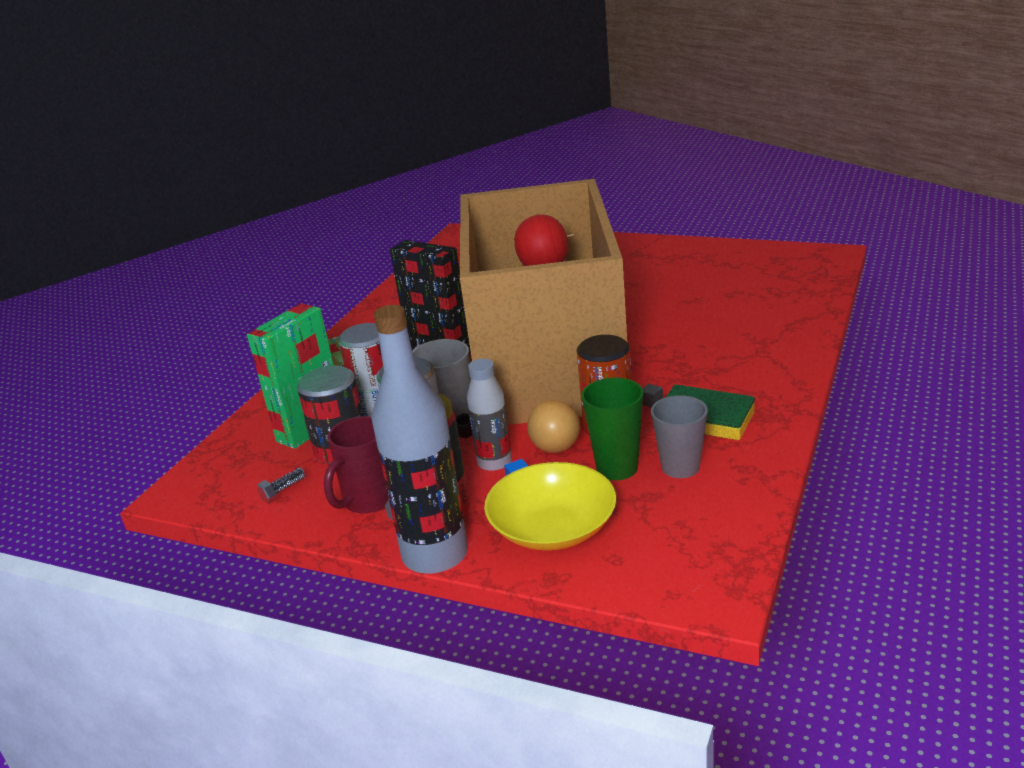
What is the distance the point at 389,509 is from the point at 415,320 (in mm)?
408

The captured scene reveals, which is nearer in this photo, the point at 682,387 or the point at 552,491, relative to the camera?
the point at 552,491

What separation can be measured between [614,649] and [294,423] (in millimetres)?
886

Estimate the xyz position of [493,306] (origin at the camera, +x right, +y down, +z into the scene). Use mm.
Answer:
(-23, -96, 1236)

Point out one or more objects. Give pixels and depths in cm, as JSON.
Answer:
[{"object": "cup", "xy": [614, 425], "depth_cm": 114.3}, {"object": "can", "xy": [327, 404], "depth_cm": 123.8}]

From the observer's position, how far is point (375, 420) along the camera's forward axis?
3.304ft

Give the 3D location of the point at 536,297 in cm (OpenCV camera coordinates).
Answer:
(3.0, -10.7, 123.3)

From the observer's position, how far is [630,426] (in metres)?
1.15

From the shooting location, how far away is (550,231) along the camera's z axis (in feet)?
4.37

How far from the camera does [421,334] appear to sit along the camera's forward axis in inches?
59.16

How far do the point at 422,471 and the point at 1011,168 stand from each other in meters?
3.18

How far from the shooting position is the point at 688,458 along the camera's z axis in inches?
45.85

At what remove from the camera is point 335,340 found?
4.841 feet

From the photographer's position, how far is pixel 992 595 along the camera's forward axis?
191.6 cm

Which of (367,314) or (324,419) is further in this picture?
(367,314)

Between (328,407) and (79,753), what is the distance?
18.43 inches

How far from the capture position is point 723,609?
990 mm

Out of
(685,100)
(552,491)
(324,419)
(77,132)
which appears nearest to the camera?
(552,491)
